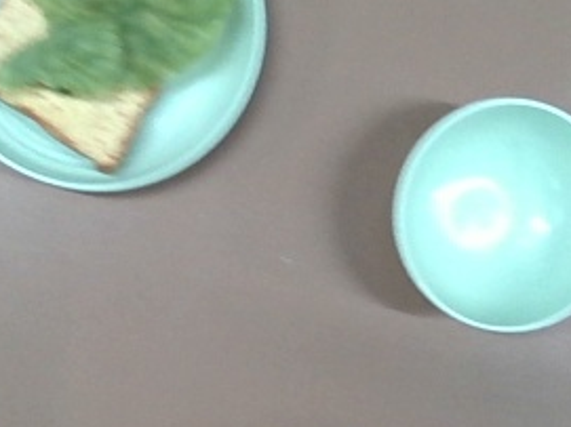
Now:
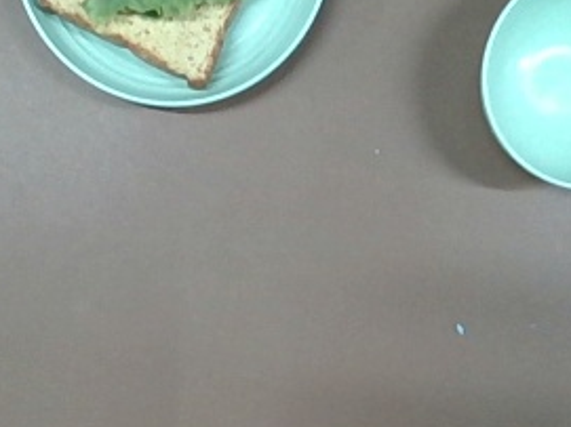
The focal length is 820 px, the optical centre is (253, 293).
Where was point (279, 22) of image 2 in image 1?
[200, 116]
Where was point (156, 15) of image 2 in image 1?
[68, 93]
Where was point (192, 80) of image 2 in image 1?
[101, 164]
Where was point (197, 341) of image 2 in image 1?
out of view
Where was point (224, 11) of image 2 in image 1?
[142, 98]
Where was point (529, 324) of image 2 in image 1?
out of view
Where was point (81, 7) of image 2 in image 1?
out of view
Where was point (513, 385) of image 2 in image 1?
out of view
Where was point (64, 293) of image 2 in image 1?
out of view
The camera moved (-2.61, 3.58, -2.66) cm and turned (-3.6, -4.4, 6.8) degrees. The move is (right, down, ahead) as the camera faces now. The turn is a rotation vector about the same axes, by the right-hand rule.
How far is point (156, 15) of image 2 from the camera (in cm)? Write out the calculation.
Match in image 1: (68, 93)
Lens distortion: small
Without the rotation = (68, 93) rotated by (3.6, 4.4, -6.8) degrees = (105, 61)
Disparity in x = 105 - 156 = -51 px
Pixels from centre = 105 - 253 = -148 px
Depth = (focal length × move right - pixels from centre × move ahead) / disparity = (820 × (-2.61) - (-148) × (-2.66)) / (-51) = (-2140.2 - 393.68) / (-51) = -2533.88 / (-51) = 49.7 cm
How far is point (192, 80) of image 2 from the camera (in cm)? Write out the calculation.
Match in image 1: (101, 164)
Lens distortion: small
Without the rotation = (101, 164) rotated by (3.6, 4.4, -6.8) degrees = (147, 128)
Disparity in y = 128 - 80 = 48 px
Pixels from centre = 128 - 293 = -165 px
Depth = (focal length × move down - pixels from centre × move ahead) / disparity = (820 × 3.58 - (-165) × (-2.66)) / 48 = (2935.6 - 438.9) / 48 = 2496.7 / 48 = 52.0 cm
